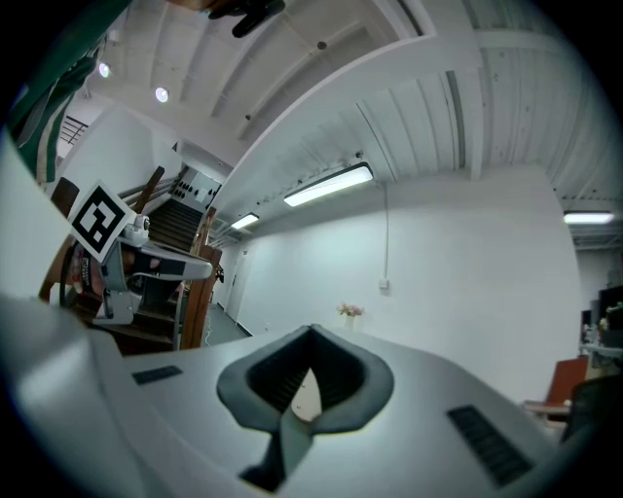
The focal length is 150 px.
Prompt: Tell me the distance from the viewpoint to the spot at (276,267).
Response: Roughly 9 ft.

Prompt: The spot at (355,258) is how far from the camera?
Response: Roughly 6 ft.

Prompt: I'd like the distance from the camera to the spot at (398,320).
Response: Roughly 4 ft.

Prompt: Judging from the image, how far is the spot at (368,249) from the spot at (390,201)?
Response: Roughly 2 ft.

Prompt: Tell me how far into the scene the spot at (415,155) sits, measured from the camera.
Response: Roughly 4 ft.

Prompt: From the camera, how far is the spot at (348,217)?
Response: Roughly 6 ft.

Prompt: what is distance of the spot at (390,201) to the camera
Response: Roughly 5 ft.

